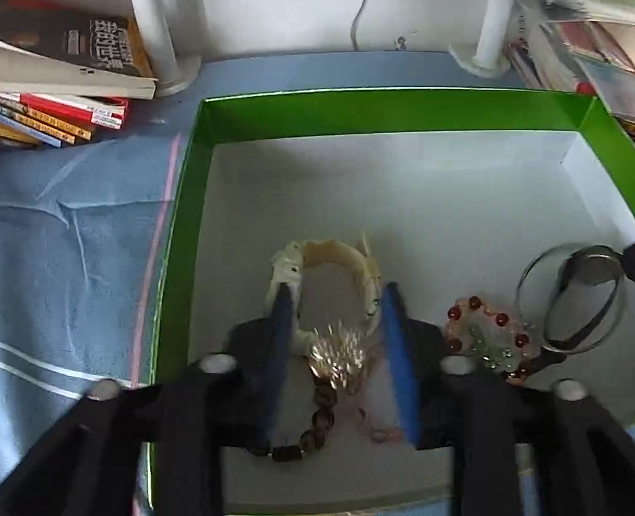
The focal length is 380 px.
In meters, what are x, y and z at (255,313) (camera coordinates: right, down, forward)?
(-0.034, 0.031, 0.205)

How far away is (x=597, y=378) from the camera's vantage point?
0.173m

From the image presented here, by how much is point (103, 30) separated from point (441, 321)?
1.291ft

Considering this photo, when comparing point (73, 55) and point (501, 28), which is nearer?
point (73, 55)

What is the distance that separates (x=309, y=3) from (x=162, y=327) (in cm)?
36.8

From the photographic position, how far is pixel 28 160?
27.2 cm

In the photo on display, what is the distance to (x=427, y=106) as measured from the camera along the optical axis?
0.210 meters

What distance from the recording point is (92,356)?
193mm

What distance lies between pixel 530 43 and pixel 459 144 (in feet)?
0.728

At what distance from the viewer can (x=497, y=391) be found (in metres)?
0.072

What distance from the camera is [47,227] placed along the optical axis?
0.243 meters

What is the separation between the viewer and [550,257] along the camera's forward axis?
0.723 ft

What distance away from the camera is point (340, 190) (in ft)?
0.822

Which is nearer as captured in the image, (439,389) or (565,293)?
(439,389)

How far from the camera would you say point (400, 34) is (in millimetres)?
382

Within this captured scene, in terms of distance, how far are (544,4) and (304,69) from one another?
26.8 cm

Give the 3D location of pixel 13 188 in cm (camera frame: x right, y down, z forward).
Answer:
(-27.7, -4.8, 26.0)

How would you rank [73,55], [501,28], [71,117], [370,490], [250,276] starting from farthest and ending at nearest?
[501,28] → [71,117] → [73,55] → [250,276] → [370,490]

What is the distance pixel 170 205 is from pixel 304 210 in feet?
0.312

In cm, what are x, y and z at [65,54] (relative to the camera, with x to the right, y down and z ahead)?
(-22.0, -16.2, 23.8)

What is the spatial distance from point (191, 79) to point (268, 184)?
0.614 feet

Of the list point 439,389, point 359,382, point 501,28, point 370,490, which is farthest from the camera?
point 501,28

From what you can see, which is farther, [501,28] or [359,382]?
[501,28]
